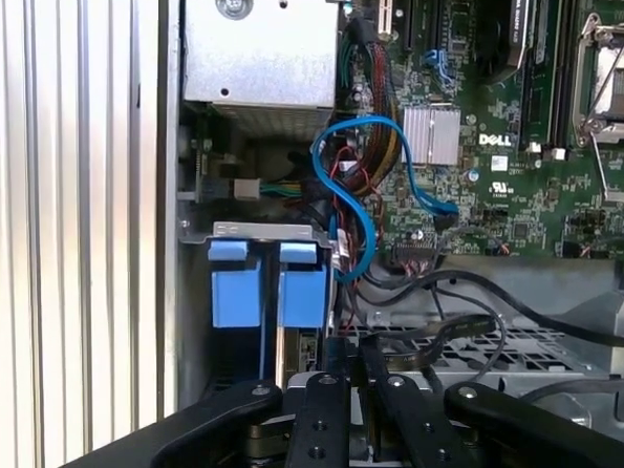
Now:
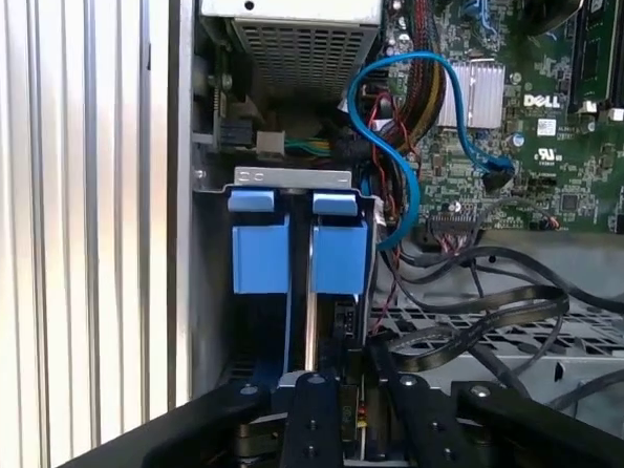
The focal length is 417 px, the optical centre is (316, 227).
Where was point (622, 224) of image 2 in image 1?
[567, 249]
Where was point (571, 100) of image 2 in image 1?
[520, 139]
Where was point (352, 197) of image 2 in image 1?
[313, 247]
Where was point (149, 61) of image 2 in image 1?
[138, 100]
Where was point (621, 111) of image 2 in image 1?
[562, 151]
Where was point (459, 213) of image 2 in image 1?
[422, 240]
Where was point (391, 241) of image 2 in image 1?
[352, 275]
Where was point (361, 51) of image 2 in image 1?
[322, 118]
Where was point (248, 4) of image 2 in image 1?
[223, 91]
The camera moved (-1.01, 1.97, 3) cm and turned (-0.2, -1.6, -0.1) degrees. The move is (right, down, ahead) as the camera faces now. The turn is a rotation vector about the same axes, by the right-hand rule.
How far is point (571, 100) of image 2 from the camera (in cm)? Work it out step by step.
Match in image 1: (520, 139)
Lens distortion: small
With the camera's turn undone = (520, 139) rotated by (0.2, 1.6, 0.1) degrees = (535, 137)
Disparity in y = 137 − 100 = 37 px
Pixels from centre = 137 − 227 = -90 px
Depth = (focal length × move down − pixels from centre × move ahead) ÷ disparity = (417 × 1.97 − (-90) × 3) ÷ 37 = (821.49 − (-270)) ÷ 37 = 1091.49 ÷ 37 = 29.5 cm
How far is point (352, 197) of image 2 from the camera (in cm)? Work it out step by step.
Match in image 1: (313, 247)
Lens distortion: small
With the camera's turn undone = (313, 247) rotated by (0.2, 1.6, 0.1) degrees = (325, 246)
Disparity in y = 246 − 197 = 49 px
Pixels from centre = 246 − 227 = 19 px
Depth = (focal length × move down − pixels from centre × move ahead) ÷ disparity = (417 × 1.97 − 19 × 3) ÷ 49 = (821.49 − 57) ÷ 49 = 764.49 ÷ 49 = 15.6 cm
